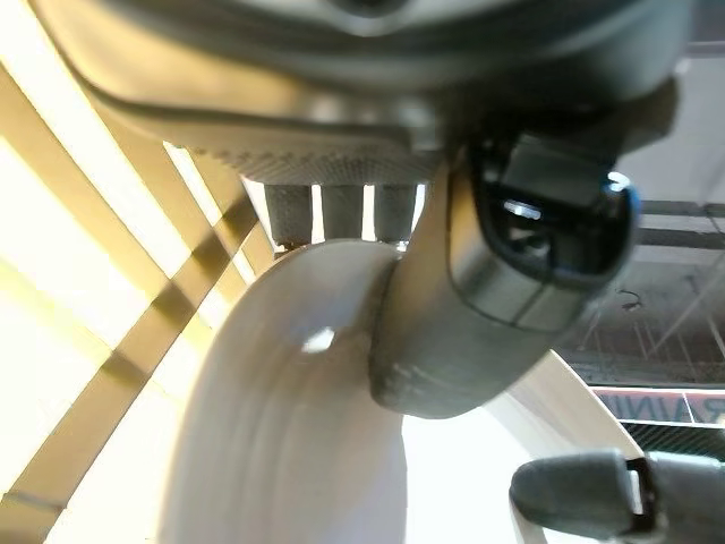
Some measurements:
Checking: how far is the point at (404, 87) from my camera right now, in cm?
4.8 centimetres
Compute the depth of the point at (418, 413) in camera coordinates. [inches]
4.1 inches
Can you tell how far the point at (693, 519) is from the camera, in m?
0.110 metres
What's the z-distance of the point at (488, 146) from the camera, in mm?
53 millimetres
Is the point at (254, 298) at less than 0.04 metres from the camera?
no
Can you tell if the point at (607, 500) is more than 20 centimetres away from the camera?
no
